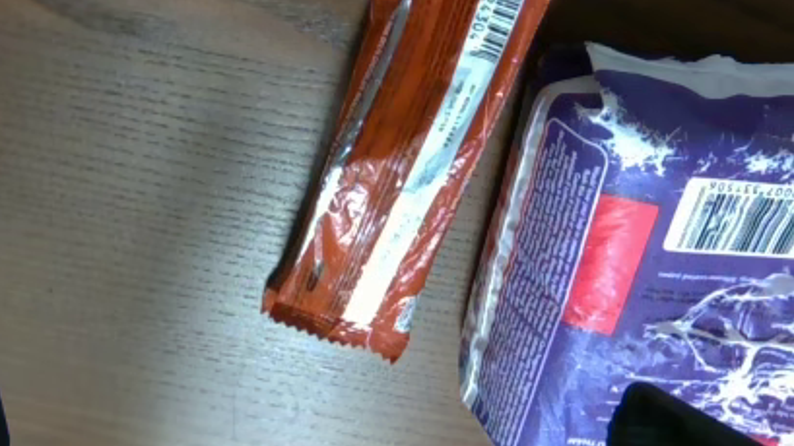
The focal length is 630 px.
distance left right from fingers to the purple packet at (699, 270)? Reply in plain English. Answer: 93 millimeters to the right to line up with the purple packet at (699, 270).
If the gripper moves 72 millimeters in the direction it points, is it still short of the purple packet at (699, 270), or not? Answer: No.
